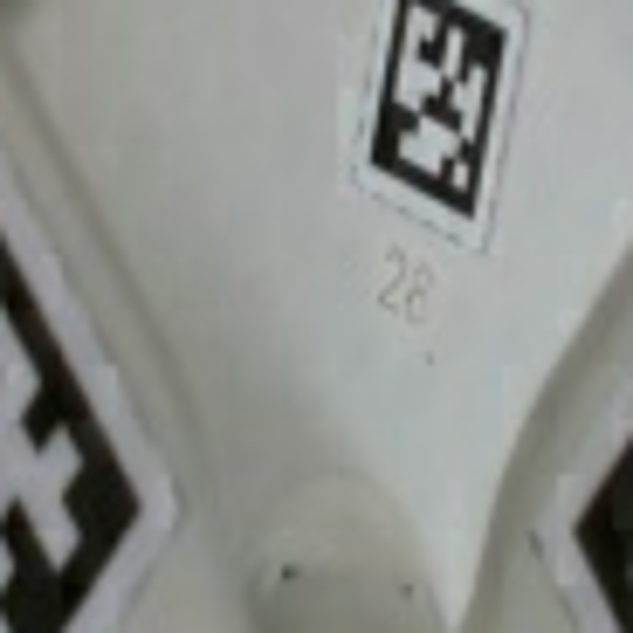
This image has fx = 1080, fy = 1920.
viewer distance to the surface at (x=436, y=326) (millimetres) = 200
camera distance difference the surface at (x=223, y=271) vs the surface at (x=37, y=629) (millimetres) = 111
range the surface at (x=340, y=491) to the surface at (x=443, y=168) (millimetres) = 39
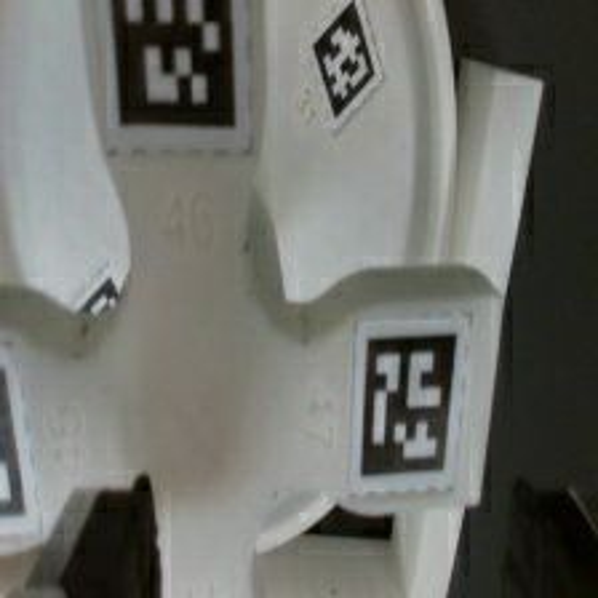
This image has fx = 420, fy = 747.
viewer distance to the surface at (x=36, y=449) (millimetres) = 84
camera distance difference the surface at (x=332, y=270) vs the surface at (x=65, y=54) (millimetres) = 34
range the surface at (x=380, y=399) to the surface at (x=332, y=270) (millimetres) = 114
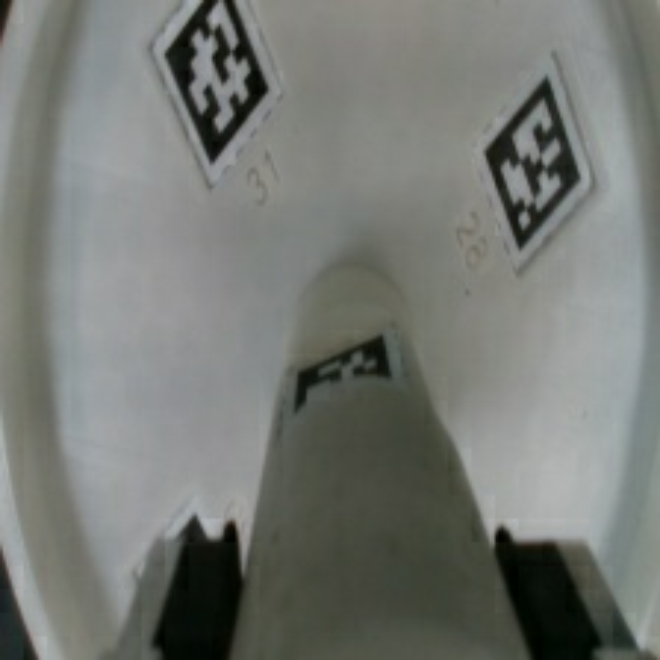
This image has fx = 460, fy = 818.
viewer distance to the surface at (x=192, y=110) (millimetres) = 131
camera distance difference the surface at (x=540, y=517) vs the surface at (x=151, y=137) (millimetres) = 20
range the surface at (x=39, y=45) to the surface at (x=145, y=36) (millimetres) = 25
